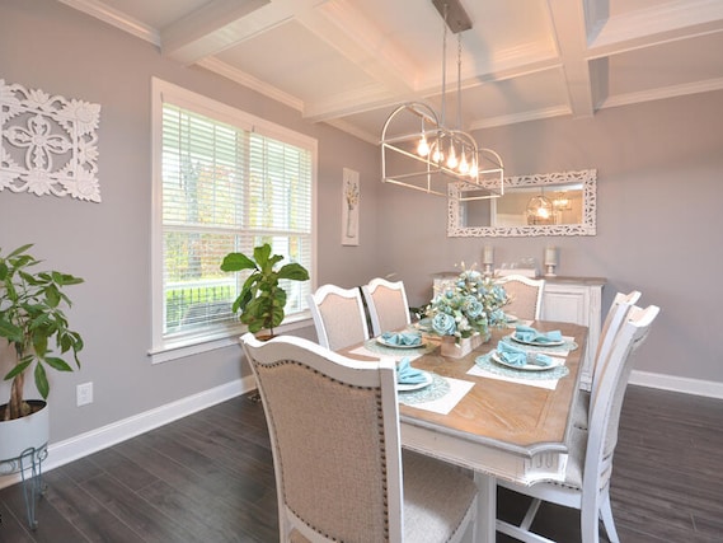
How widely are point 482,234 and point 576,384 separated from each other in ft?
9.64

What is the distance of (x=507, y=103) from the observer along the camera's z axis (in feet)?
12.1

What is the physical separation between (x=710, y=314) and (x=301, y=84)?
13.3 ft

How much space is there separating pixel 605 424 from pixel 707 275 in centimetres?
295

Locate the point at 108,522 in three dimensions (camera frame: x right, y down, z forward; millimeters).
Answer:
(-1164, 1152, 1748)

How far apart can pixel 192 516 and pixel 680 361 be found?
3.98 metres

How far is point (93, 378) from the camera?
235 centimetres

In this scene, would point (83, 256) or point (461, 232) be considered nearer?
point (83, 256)

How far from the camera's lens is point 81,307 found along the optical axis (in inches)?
89.8

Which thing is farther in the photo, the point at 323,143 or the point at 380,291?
the point at 323,143

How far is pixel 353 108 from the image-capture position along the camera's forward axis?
3493 mm

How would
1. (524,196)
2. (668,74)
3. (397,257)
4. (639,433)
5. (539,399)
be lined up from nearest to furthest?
(539,399) → (639,433) → (668,74) → (524,196) → (397,257)

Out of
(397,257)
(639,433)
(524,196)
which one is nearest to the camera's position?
(639,433)

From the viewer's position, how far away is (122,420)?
248cm

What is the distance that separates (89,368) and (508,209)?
153 inches

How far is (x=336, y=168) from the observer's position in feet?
14.0

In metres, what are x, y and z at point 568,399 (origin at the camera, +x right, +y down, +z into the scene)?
(0.70, 0.43, 1.27)

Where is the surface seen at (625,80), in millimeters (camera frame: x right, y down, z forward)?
(2231, -1609, 3187)

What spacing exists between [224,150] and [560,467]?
305 centimetres

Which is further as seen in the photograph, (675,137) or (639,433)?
(675,137)

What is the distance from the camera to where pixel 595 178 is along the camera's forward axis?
3.64m

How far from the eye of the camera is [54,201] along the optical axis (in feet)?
7.06

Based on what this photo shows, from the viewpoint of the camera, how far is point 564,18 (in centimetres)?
207
